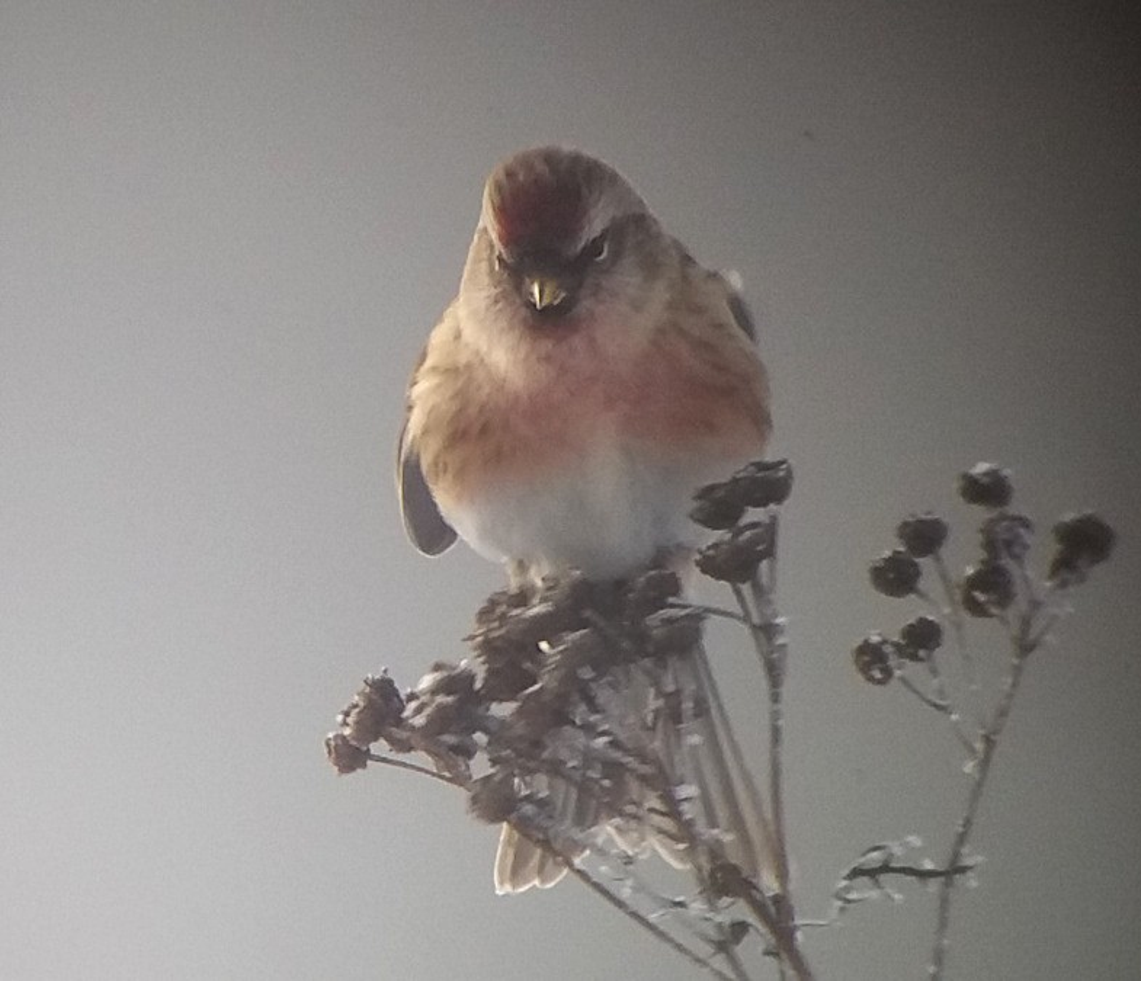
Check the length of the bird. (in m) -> 0.115 metres
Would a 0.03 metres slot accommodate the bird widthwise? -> no
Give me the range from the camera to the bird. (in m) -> 0.299 metres
